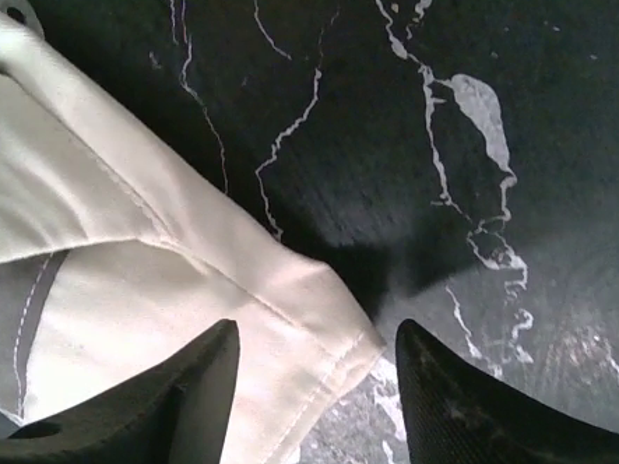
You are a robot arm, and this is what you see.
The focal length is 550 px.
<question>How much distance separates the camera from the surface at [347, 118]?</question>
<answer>5.5 in.</answer>
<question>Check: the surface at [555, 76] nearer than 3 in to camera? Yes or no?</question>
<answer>No.</answer>
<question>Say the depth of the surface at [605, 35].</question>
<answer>4.8 in.</answer>
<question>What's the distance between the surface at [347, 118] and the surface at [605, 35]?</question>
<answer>2.4 in.</answer>
